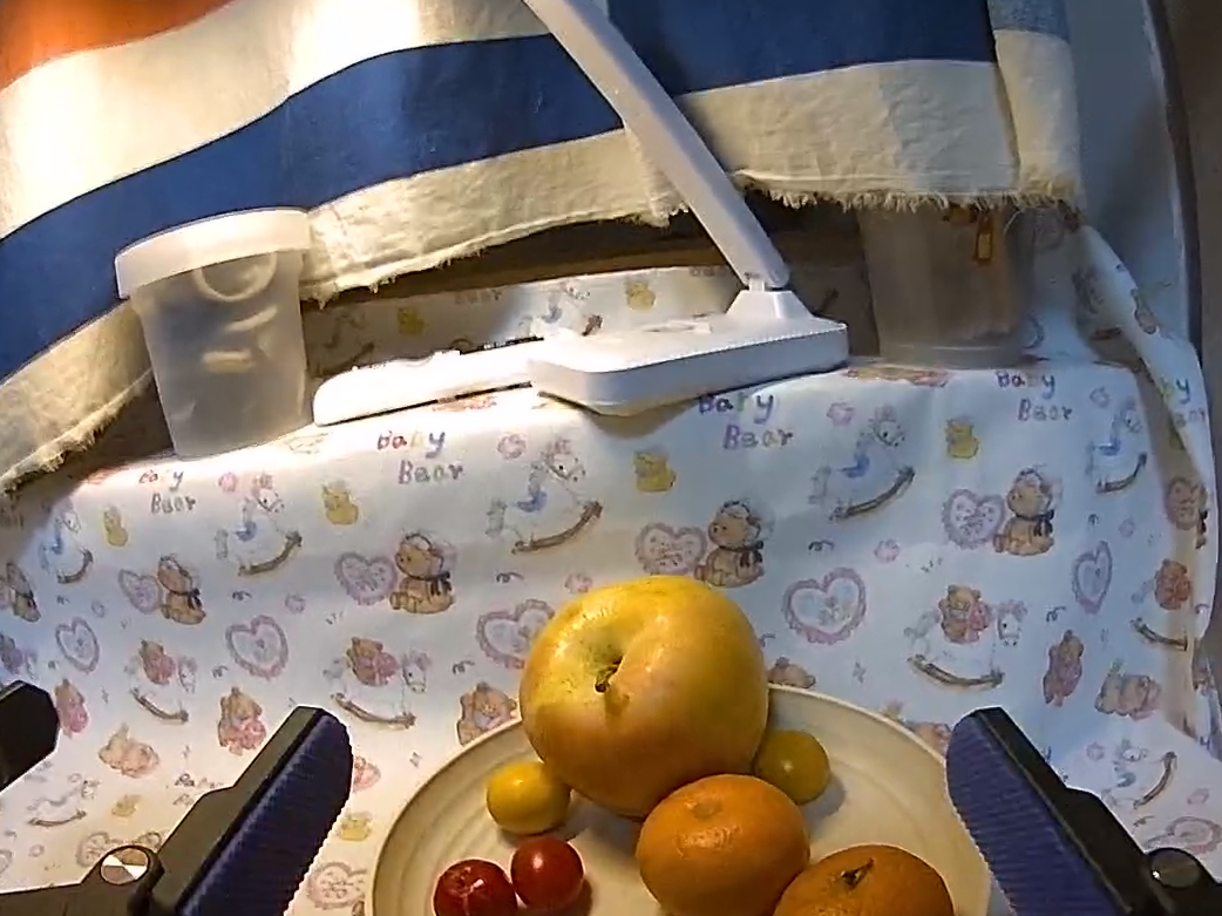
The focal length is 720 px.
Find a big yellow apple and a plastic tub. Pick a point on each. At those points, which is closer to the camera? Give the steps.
Big yellow apple: at (647, 678), depth ≈ 21.6 cm
Plastic tub: at (211, 292), depth ≈ 27.0 cm
Compare the depths: 21.6 < 27.0
Closer to the camera: big yellow apple
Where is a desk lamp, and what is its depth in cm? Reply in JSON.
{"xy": [765, 334], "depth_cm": 29.1}
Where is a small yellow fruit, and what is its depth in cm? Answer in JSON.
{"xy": [530, 800], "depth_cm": 23.8}
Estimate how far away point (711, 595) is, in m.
0.244
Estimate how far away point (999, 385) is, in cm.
28.2
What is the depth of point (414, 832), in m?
0.226
